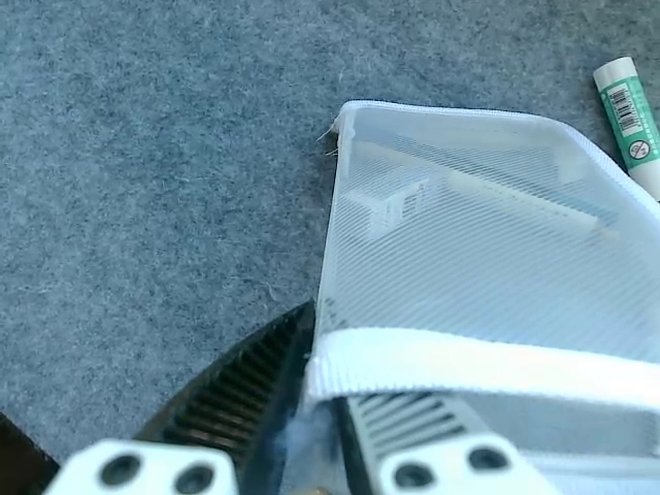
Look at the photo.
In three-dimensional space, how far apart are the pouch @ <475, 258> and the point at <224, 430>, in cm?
19.8 cm.
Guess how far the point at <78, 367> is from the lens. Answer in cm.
26.9 cm.
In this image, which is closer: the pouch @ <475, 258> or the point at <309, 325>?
The point at <309, 325>.
